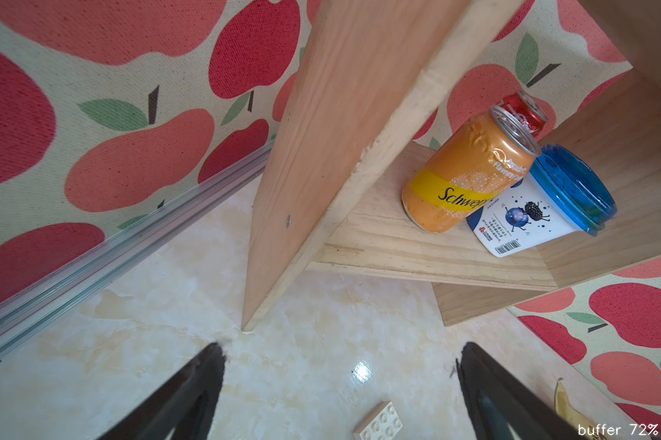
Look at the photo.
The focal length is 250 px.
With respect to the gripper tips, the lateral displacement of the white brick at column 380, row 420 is 1.9 inches right.
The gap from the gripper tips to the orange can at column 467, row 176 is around 6.9 inches.
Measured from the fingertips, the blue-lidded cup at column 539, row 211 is 10.3 inches away.
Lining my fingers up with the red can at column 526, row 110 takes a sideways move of 9.0 inches right.
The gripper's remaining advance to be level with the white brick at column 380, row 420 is 4.7 inches.
